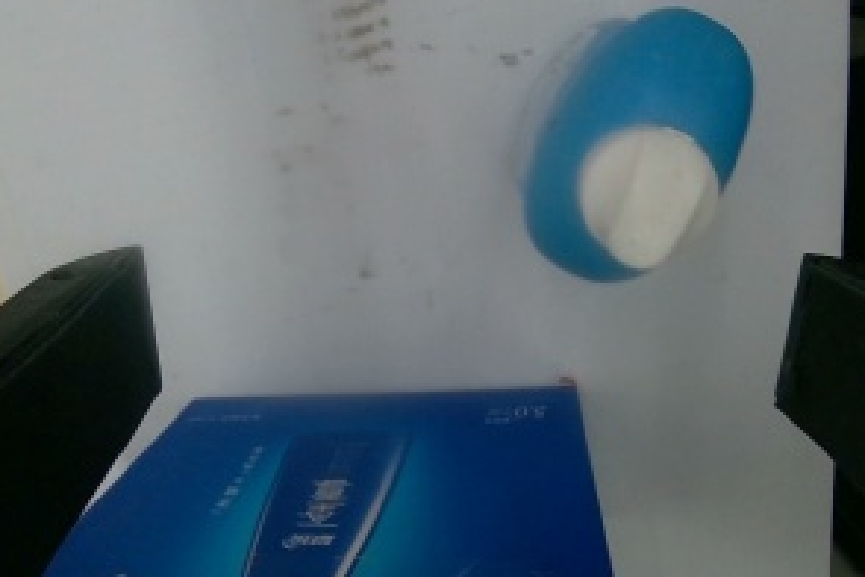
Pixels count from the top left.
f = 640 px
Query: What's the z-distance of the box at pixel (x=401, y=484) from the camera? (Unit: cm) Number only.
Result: 30.7
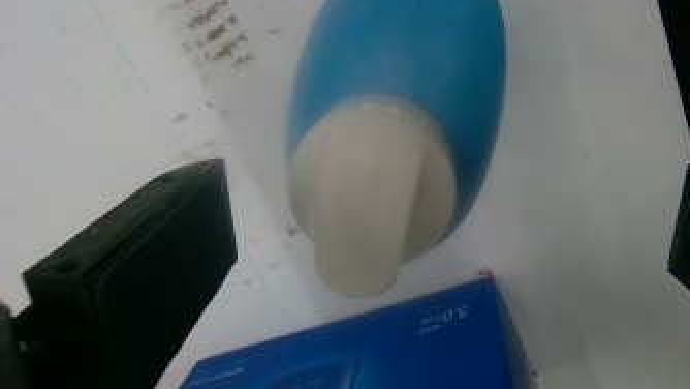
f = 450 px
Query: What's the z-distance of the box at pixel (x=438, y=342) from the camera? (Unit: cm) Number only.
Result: 26.8
